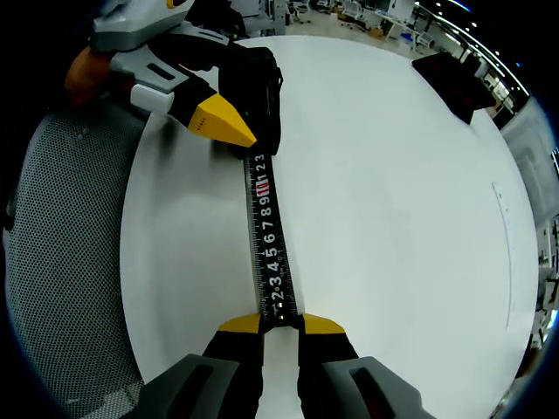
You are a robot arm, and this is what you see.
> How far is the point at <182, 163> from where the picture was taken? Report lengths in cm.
16.0
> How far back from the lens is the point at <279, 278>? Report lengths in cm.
11.4
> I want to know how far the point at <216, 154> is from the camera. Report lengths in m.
0.161
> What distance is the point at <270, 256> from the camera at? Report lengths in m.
0.118
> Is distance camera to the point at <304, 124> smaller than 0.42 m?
yes
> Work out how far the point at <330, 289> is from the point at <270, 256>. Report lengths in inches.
2.2
